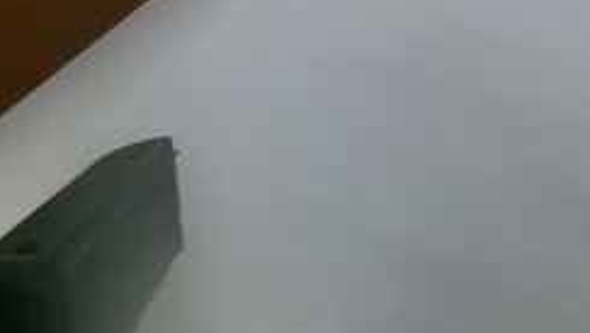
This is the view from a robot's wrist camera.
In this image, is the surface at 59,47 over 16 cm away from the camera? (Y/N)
Y.
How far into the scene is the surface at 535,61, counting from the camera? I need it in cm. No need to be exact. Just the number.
21
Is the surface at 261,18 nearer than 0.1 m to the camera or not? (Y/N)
N.
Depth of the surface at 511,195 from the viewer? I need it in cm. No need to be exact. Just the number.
18
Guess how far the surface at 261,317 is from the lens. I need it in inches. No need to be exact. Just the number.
7
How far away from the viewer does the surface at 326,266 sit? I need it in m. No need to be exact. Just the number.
0.17
